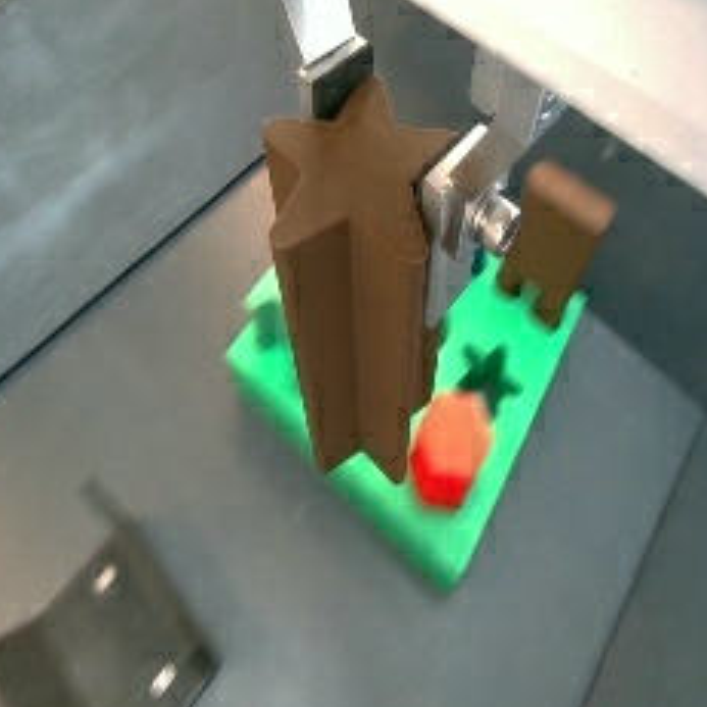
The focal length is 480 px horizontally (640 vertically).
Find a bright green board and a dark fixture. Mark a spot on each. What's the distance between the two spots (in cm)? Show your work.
Bright green board: at (436, 543), depth: about 34.4 cm
Dark fixture: at (105, 632), depth: about 35.2 cm
Offset across the image: about 25.0 cm
Depth offset = 35.2 - 34.4 = 0.8 cm
Straight-line distance = sqrt(offset across the image^2 + depth offset^2) = sqrt(25.0^2 + 0.8^2) = 25.0 cm
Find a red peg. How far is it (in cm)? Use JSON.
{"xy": [448, 451], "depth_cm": 31.7}
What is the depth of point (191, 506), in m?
0.400
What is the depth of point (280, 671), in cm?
35.2
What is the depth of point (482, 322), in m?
0.423
